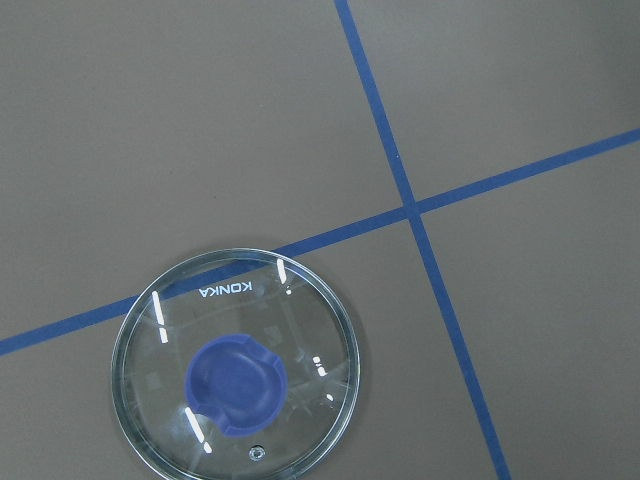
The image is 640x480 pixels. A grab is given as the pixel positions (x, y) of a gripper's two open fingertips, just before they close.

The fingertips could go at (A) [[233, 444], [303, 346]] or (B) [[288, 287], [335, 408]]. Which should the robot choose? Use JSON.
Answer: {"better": "A", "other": "misses"}

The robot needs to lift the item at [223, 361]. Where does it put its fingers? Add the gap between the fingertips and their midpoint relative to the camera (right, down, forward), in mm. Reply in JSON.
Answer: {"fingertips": [[176, 361], [299, 384]], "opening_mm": 84, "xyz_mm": [-55, 89, 314]}

